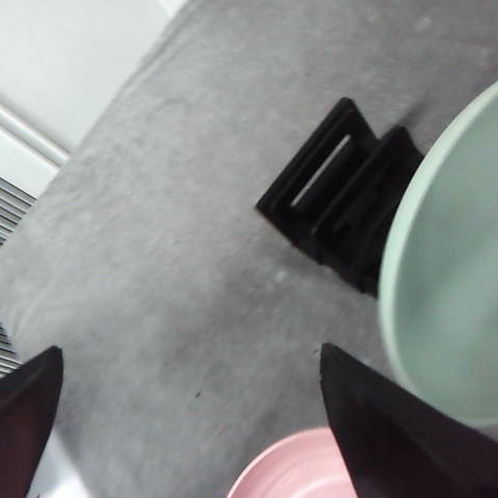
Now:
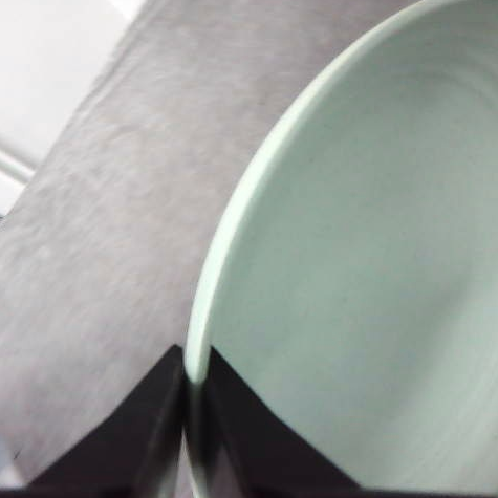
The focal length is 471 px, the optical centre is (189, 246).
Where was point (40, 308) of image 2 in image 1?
[79, 267]
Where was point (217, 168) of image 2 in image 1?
[260, 135]
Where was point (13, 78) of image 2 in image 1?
[58, 65]
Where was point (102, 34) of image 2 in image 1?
[145, 28]
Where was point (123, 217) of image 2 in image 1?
[164, 183]
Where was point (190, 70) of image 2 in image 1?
[237, 47]
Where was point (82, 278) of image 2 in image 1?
[121, 239]
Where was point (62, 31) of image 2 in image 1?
[107, 23]
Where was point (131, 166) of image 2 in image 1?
[174, 136]
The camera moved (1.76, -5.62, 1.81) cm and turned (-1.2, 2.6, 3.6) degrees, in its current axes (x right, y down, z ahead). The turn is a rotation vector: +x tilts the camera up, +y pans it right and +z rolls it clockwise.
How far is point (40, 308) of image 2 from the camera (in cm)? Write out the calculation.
Match in image 1: (79, 267)
Lens distortion: small
Without the rotation = (79, 267) rotated by (1.2, -2.6, -3.6) degrees = (58, 265)
Disparity in y = 265 - 308 = -43 px
Pixels from centre = 265 - 246 = 19 px
Depth = (focal length × move down - pixels from centre × move ahead) / disparity = (471 × (-5.62) - 19 × 1.81) / (-43) = (-2647.02 - 34.39) / (-43) = -2681.41 / (-43) = 62.4 cm
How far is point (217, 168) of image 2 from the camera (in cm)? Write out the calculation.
Match in image 1: (260, 135)
Lens distortion: small
Without the rotation = (260, 135) rotated by (1.2, -2.6, -3.6) degrees = (231, 122)
Disparity in y = 122 - 168 = -46 px
Pixels from centre = 122 - 246 = -124 px
Depth = (focal length × move down - pixels from centre × move ahead) / disparity = (471 × (-5.62) - (-124) × 1.81) / (-46) = (-2647.02 - (-224.44)) / (-46) = -2422.58 / (-46) = 52.7 cm
